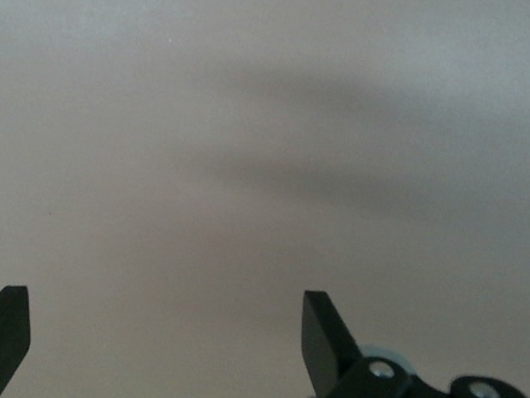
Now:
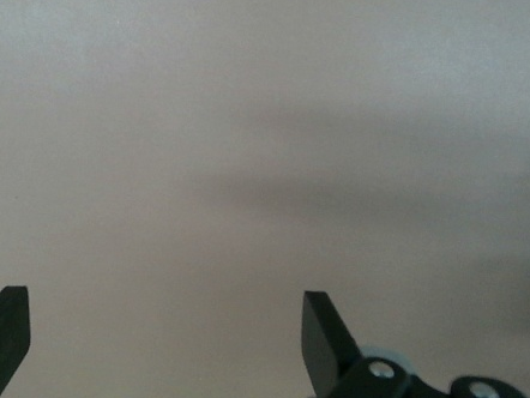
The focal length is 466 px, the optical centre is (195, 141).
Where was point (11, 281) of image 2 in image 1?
[40, 298]
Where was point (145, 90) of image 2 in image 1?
[193, 115]
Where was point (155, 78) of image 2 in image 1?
[204, 103]
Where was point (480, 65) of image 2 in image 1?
out of view
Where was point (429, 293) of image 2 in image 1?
[468, 338]
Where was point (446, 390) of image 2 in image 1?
on the gripper
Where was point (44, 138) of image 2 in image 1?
[84, 157]
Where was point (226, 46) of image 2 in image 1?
[282, 74]
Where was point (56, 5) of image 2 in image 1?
[106, 20]
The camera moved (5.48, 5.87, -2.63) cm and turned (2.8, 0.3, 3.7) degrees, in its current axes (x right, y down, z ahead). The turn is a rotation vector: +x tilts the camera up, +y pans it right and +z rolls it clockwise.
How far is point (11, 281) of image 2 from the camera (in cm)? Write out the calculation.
Match in image 1: (40, 298)
Lens distortion: small
Without the rotation = (40, 298) rotated by (-2.8, -0.3, -3.7) degrees = (46, 334)
Shift in y = 334 − 281 = 53 px
Pixels from centre = 334 − 141 = 193 px
Depth = (focal length × move down − pixels from centre × move ahead) / shift = (466 × 5.87 − 193 × (-2.63)) / 53 = (2735.42 − (-507.59)) / 53 = 3243.01 / 53 = 61.2 cm
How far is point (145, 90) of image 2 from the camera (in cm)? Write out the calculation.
Match in image 1: (193, 115)
Lens distortion: small
Without the rotation = (193, 115) rotated by (-2.8, -0.3, -3.7) degrees = (190, 138)
Shift in y = 138 − 90 = 48 px
Pixels from centre = 138 − 141 = -3 px
Depth = (focal length × move down − pixels from centre × move ahead) / shift = (466 × 5.87 − (-3) × (-2.63)) / 48 = (2735.42 − 7.89) / 48 = 2727.53 / 48 = 56.8 cm
